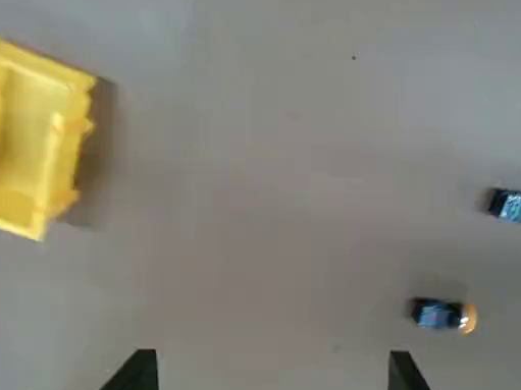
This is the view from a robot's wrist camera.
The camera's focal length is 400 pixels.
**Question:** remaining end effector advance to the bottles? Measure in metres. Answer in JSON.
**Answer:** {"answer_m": 0.376}

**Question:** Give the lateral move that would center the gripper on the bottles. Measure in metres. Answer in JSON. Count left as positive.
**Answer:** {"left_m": -0.204}

